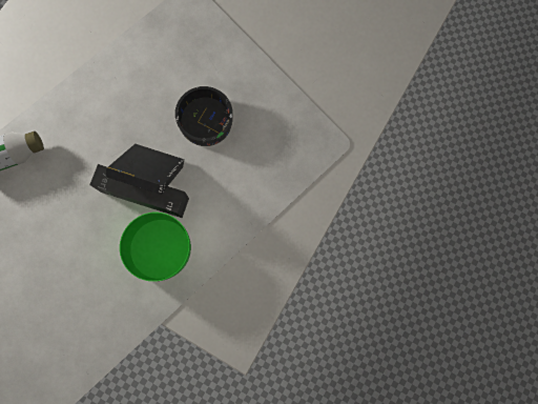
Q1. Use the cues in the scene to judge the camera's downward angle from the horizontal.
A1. roughly 79 degrees

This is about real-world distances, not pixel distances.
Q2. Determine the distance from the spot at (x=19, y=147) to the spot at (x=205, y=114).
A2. roughly 0.27 m

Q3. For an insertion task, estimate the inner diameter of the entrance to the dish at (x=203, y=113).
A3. roughly 0.08 m

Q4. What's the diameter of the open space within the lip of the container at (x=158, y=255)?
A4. roughly 0.09 m

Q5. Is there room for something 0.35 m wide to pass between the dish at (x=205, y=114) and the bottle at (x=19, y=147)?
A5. nope

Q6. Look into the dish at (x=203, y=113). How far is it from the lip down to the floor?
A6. roughly 0.03 m

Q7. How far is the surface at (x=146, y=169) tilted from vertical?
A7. roughly 39 degrees

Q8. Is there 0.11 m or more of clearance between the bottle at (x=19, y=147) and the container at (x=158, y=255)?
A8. yep

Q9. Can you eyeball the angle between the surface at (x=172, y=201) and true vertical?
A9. roughly 90 degrees

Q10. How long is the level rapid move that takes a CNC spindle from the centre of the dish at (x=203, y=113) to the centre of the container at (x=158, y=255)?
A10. roughly 0.21 m

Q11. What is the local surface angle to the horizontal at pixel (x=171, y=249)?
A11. roughly 0 degrees

